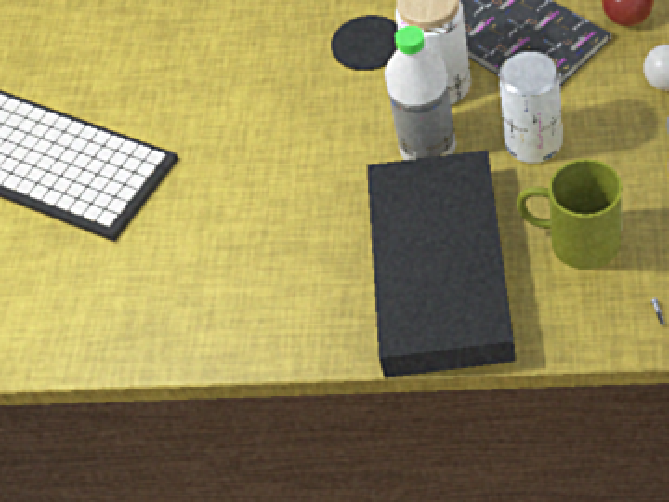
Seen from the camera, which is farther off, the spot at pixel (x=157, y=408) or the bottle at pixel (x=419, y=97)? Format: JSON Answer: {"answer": "spot at pixel (x=157, y=408)"}
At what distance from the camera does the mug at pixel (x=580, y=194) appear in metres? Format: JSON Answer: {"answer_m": 1.4}
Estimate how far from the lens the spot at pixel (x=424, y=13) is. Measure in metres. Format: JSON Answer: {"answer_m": 1.4}
